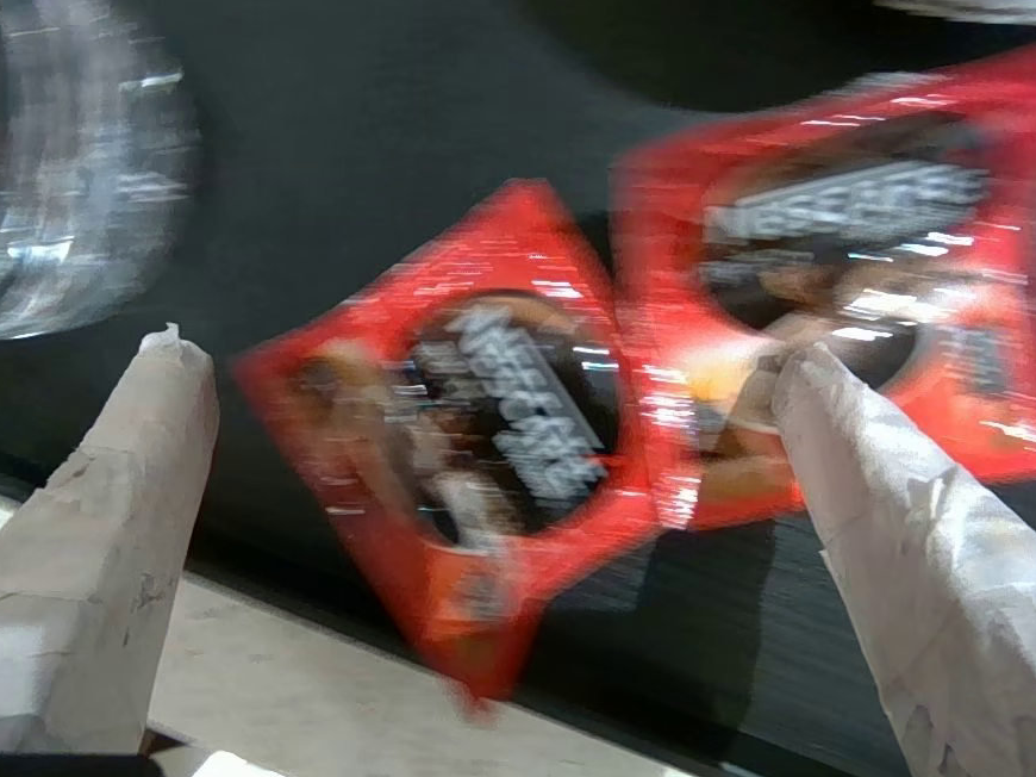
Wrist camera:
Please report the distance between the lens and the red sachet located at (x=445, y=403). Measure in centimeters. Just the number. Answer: 12.8
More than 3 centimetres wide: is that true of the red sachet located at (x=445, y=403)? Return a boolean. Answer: True
